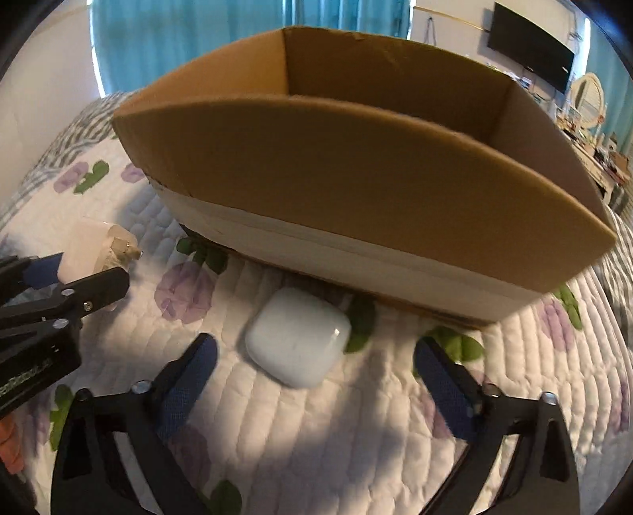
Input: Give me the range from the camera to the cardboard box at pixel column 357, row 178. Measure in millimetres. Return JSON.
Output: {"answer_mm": 57}
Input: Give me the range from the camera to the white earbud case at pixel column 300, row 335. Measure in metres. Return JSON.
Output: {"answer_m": 0.115}
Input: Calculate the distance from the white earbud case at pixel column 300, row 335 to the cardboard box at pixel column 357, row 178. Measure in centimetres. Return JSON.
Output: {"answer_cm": 8.3}
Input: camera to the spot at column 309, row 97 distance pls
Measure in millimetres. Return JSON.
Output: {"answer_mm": 210}
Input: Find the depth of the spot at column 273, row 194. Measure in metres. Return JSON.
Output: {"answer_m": 0.074}
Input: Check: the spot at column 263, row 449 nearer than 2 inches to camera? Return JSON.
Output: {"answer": false}
